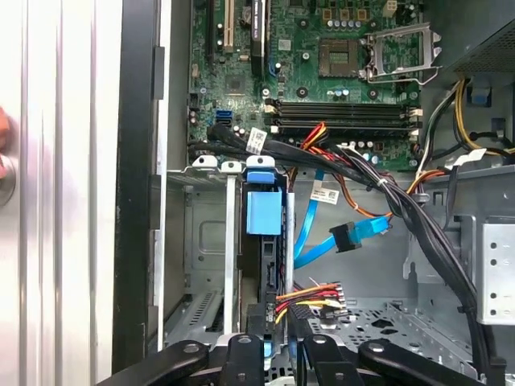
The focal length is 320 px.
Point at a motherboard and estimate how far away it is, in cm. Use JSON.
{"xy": [278, 64], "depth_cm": 32.8}
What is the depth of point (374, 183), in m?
0.275
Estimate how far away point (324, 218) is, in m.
0.352
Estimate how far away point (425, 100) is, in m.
0.346
